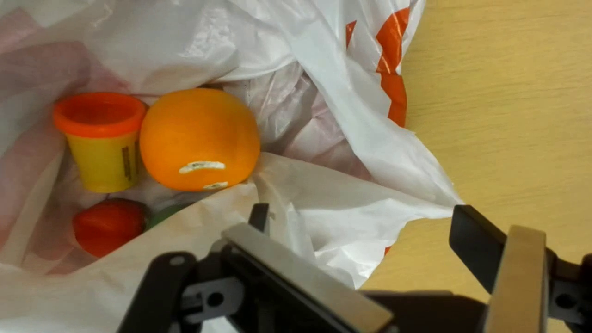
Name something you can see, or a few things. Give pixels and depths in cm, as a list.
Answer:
- yellow tub (104,160): 21.9 cm

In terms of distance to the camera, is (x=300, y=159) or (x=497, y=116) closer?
(x=300, y=159)

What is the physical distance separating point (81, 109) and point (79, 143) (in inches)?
0.89

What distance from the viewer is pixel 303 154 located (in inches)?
10.67

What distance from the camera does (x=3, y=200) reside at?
200mm

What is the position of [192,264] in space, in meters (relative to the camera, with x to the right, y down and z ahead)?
(-0.032, 0.029, 0.103)

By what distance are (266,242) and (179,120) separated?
11.8 centimetres

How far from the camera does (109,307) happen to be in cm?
15.4

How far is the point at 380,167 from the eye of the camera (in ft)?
0.771

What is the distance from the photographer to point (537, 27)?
0.279 meters

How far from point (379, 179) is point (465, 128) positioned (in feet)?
0.413

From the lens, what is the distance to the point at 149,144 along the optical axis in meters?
0.204

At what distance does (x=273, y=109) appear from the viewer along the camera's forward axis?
0.260 meters

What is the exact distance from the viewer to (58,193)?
24.8cm

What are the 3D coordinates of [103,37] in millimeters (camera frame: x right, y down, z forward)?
(-118, -80, 206)

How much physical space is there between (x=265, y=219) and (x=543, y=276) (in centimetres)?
9.2

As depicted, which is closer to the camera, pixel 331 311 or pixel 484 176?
pixel 331 311

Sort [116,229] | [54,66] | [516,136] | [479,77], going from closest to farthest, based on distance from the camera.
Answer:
1. [54,66]
2. [116,229]
3. [479,77]
4. [516,136]
